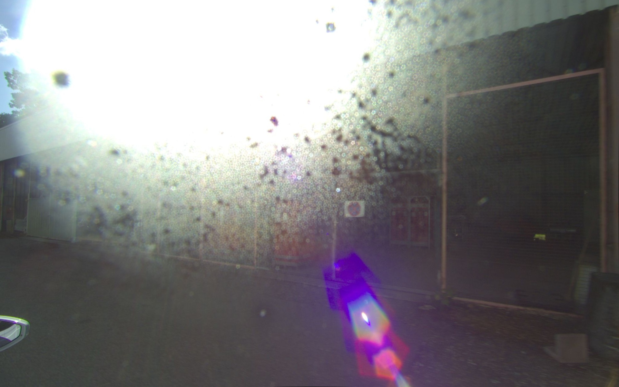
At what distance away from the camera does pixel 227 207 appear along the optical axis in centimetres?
818

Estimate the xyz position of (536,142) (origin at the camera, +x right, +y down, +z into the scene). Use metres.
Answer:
(10.21, -2.46, 14.23)

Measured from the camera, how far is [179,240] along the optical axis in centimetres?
1068

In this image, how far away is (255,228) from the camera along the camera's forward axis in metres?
7.61

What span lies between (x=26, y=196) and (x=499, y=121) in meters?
25.9

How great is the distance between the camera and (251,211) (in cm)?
796

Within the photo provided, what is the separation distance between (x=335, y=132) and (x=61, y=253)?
36.7 ft

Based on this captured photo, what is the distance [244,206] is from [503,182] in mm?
14686

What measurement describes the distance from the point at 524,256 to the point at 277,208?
805 cm

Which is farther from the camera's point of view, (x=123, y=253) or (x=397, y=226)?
(x=397, y=226)

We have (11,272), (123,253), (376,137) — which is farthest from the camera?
(376,137)

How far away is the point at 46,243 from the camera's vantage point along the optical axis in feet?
40.3

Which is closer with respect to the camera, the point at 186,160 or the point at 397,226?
the point at 397,226

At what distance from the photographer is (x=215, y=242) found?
27.6 feet

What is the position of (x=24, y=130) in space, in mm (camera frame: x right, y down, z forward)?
(-14287, -3334, 15822)

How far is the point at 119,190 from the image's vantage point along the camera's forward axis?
78.9ft

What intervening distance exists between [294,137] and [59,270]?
35.5 ft

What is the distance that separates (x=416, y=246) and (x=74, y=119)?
14289mm

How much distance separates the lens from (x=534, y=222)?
49.9 ft

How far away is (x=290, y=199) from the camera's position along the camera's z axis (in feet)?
24.1

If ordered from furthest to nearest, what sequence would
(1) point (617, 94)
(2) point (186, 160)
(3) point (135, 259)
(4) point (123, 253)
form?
(2) point (186, 160)
(4) point (123, 253)
(3) point (135, 259)
(1) point (617, 94)

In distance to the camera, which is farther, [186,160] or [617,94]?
[186,160]

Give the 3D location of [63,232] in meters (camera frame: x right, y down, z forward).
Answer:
(-10.55, 1.37, 13.52)
